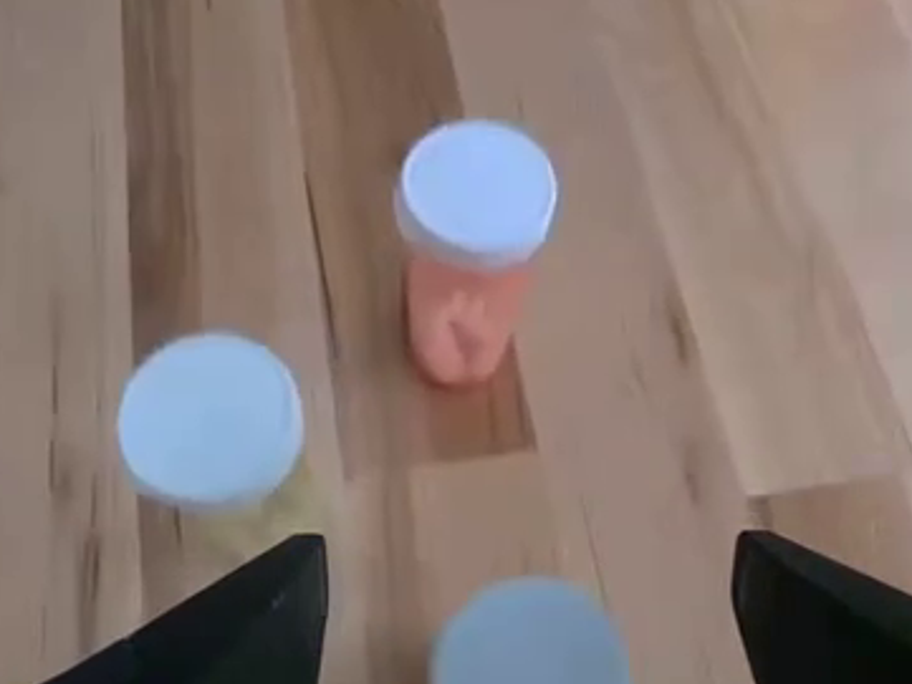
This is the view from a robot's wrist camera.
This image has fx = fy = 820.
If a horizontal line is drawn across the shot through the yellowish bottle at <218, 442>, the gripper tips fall below it.
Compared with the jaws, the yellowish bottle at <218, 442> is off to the left.
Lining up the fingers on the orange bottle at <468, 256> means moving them 0.4 inches to the left and 1.4 inches up.
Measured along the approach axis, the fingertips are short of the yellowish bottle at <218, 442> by 0.4 inches.
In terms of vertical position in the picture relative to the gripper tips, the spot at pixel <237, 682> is further down.
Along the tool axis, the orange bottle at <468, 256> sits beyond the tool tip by 1.4 inches.
